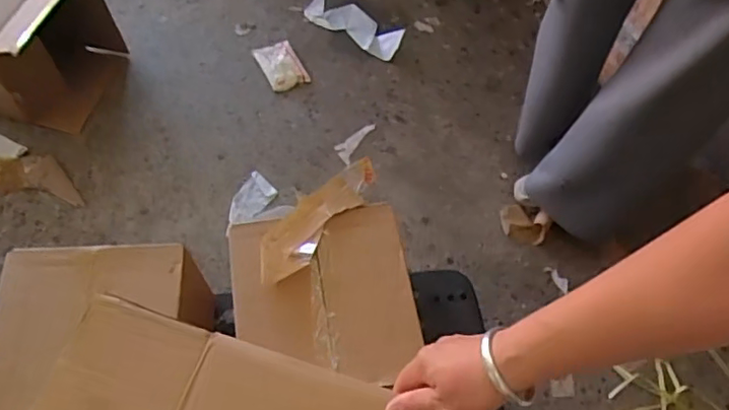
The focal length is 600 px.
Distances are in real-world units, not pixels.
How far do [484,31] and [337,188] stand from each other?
0.899 metres

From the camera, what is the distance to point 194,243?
49.19 inches

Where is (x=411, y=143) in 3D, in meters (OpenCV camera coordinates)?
(0.109, -0.141, 1.389)

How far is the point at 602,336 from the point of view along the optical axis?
382mm

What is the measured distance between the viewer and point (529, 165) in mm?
1385

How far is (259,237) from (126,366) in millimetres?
323

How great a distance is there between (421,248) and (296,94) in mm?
482

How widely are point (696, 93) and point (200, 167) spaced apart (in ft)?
3.163

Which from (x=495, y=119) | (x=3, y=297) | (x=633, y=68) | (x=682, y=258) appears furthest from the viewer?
(x=495, y=119)

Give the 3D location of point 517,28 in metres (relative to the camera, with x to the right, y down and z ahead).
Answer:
(0.392, -0.452, 1.549)

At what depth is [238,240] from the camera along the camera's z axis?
82.7 cm

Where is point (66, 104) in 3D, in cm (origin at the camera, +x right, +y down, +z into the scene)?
(-66.3, -22.5, 134.3)

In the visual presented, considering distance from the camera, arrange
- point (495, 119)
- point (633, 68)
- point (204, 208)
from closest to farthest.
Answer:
1. point (633, 68)
2. point (204, 208)
3. point (495, 119)

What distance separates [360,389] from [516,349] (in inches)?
6.09

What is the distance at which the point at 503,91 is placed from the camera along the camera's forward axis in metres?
1.457

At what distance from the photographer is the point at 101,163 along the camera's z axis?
1.340 m

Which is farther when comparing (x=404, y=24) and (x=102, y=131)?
(x=404, y=24)

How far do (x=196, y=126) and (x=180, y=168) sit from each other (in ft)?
0.391

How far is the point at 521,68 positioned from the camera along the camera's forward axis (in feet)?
4.780

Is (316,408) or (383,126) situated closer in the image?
(316,408)

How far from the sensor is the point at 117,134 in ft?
4.521

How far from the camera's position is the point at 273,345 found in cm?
78.9

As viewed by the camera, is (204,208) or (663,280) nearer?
(663,280)
